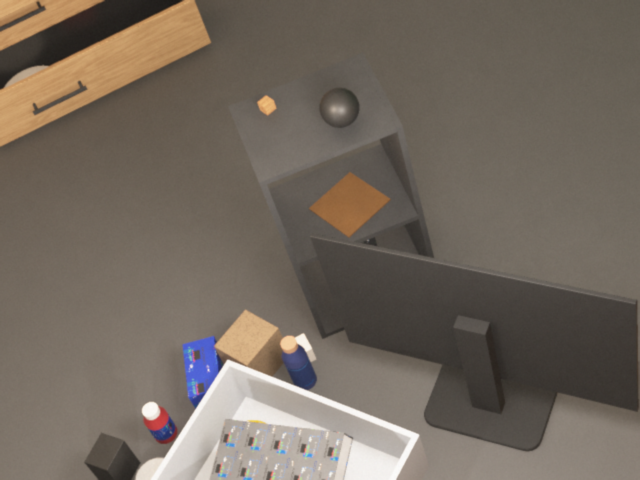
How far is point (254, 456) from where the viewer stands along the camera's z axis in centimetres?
203.6

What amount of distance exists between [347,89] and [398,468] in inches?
25.20

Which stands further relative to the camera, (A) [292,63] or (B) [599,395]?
(A) [292,63]

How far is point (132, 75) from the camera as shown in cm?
287.1

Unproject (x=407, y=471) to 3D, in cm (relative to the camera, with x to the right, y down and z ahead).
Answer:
(14.9, 39.5, 202.3)

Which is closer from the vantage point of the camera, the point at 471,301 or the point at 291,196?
the point at 471,301

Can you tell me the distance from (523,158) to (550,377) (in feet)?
2.066

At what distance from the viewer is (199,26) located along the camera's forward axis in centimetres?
285.7

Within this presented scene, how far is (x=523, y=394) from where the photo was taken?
214.9 centimetres

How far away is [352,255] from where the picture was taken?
193.9 cm

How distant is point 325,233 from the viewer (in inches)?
85.20

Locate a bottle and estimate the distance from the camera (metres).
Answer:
(159, 423), 2.210 metres

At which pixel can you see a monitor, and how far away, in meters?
(486, 337), 1.936 meters

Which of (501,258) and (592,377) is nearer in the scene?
(592,377)

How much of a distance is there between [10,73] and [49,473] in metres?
1.131

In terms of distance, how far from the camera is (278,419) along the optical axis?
7.339 ft

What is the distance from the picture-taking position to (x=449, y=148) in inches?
100.47

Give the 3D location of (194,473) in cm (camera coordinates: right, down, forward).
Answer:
(-23.2, 43.2, 219.2)

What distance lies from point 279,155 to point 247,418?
1.832ft
